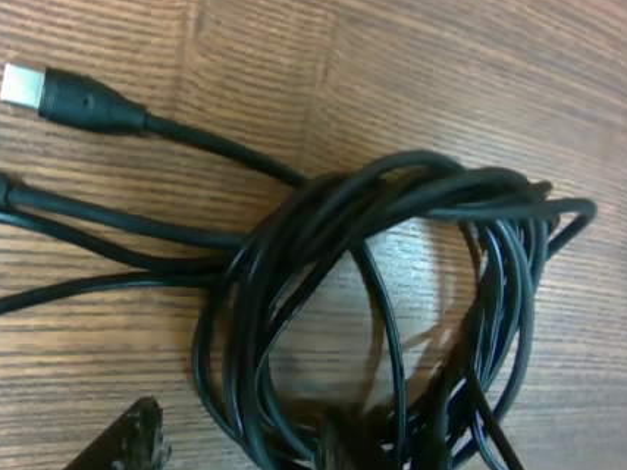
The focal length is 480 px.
- Which side of the coil is the silver-tipped plug on, right or left?
- Left.
- If crop_x is updated from the silver-tipped plug's center x to the coil's center x, does the crop move toward the left or right?
- Right.
- Using a camera frame where z increases straight out from the lens, is the z value of the silver-tipped plug larger than that of the coil?
- No.
